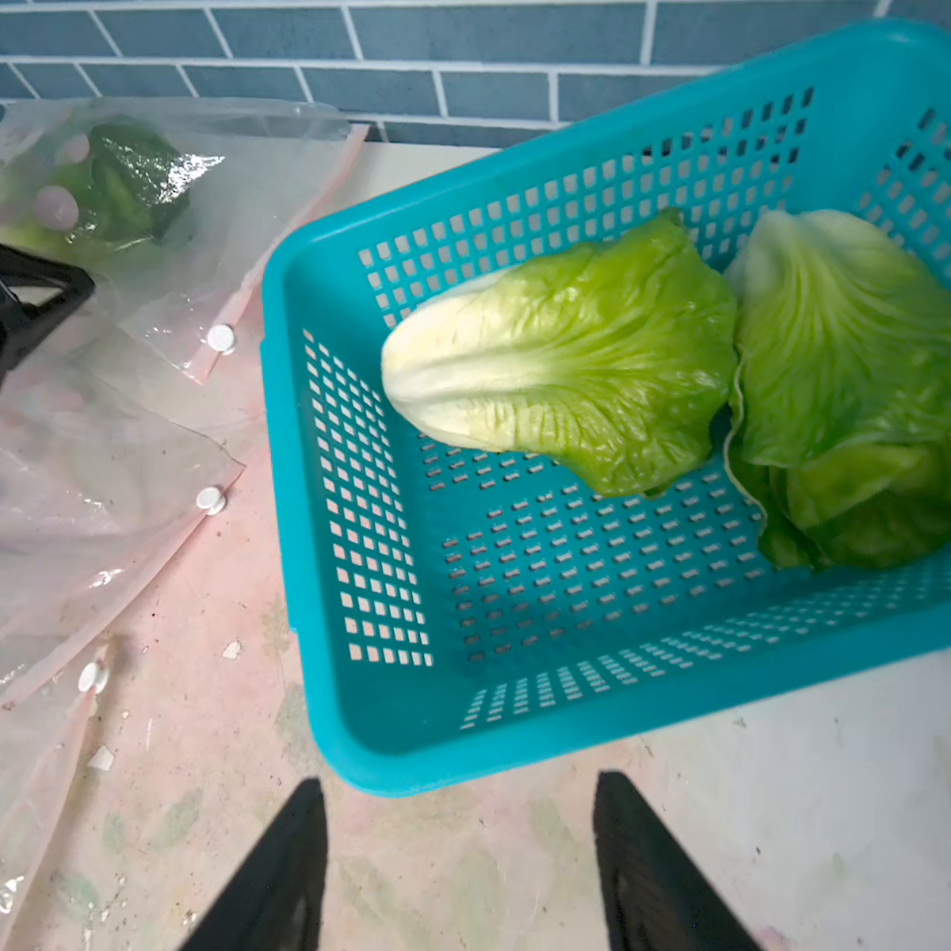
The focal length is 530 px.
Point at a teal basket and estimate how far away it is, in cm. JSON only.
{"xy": [522, 619], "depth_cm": 29.3}
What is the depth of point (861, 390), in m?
0.204
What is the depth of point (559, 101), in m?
0.400
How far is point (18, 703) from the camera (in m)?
0.340
